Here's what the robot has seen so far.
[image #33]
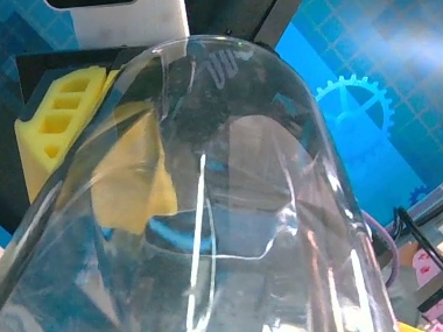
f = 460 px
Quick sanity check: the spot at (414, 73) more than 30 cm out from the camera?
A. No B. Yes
B
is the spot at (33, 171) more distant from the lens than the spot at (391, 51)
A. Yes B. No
B
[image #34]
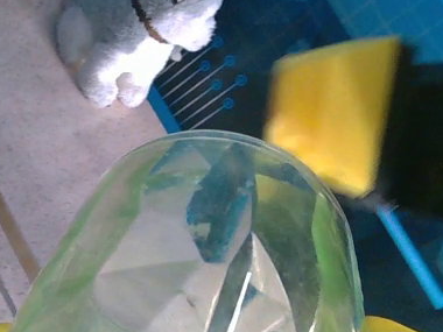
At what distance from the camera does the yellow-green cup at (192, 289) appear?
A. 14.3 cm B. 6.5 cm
B
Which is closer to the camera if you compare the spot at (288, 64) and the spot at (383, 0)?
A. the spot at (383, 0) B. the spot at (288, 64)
B
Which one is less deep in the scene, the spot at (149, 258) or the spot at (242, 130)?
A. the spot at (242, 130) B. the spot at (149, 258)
B
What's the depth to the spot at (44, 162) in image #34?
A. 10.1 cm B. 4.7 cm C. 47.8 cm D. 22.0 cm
C
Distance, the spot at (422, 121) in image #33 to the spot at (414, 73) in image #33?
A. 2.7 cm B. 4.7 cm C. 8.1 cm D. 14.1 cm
C
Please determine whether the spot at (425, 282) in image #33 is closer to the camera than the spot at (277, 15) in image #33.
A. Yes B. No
B
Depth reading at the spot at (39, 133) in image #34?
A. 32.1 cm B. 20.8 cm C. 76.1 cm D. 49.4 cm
D
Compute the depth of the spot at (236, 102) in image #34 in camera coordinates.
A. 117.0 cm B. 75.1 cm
B
